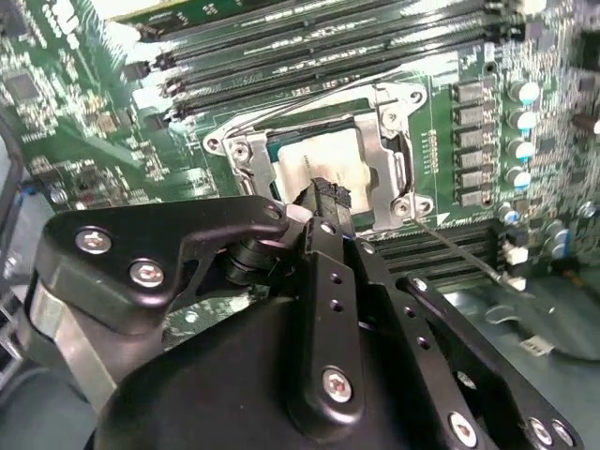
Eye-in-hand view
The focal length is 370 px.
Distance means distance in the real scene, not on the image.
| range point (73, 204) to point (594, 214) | 0.27m. |
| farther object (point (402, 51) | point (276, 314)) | Point (402, 51). |
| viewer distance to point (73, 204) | 0.19m. |
